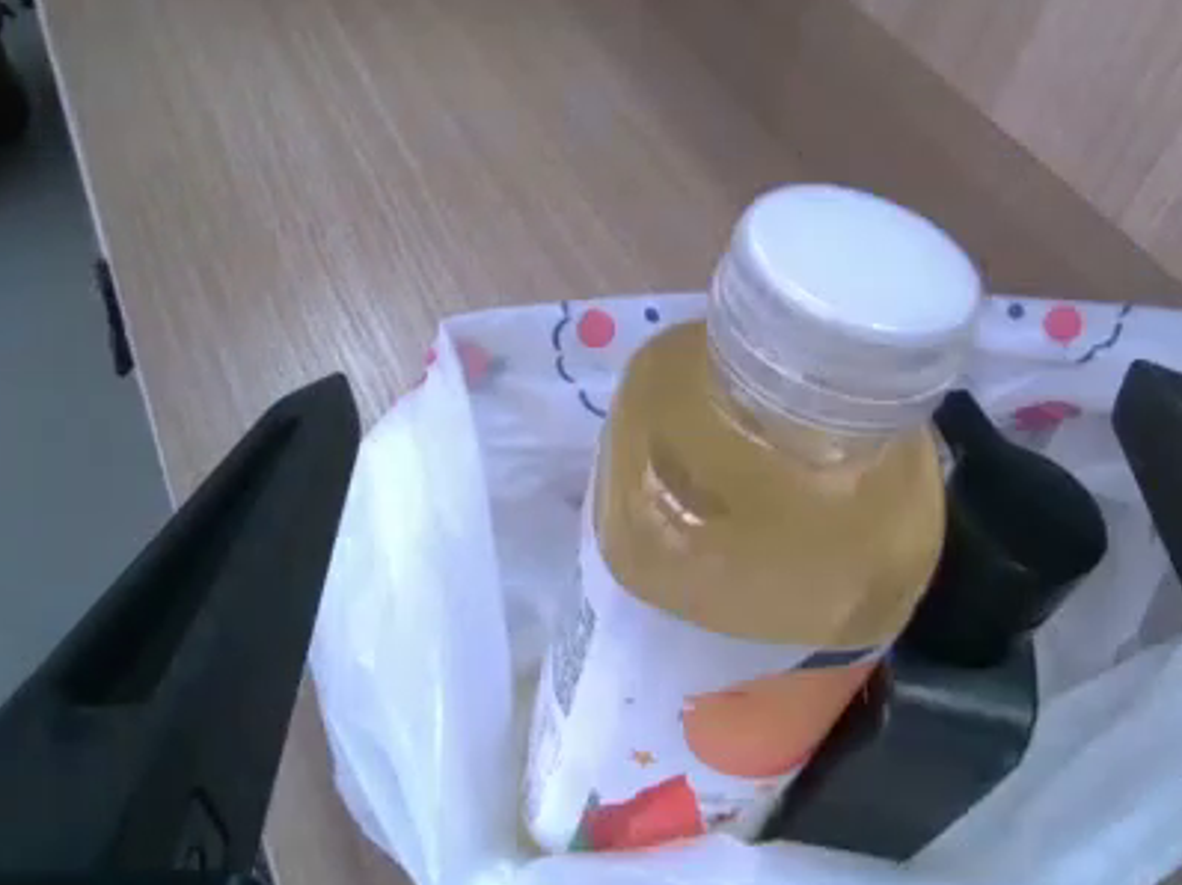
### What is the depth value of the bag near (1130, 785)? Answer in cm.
around 24.9 cm

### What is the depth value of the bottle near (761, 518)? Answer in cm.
around 15.2 cm

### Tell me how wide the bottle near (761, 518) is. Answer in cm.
around 6.0 cm

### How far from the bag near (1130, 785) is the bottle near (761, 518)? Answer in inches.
around 6.4 in

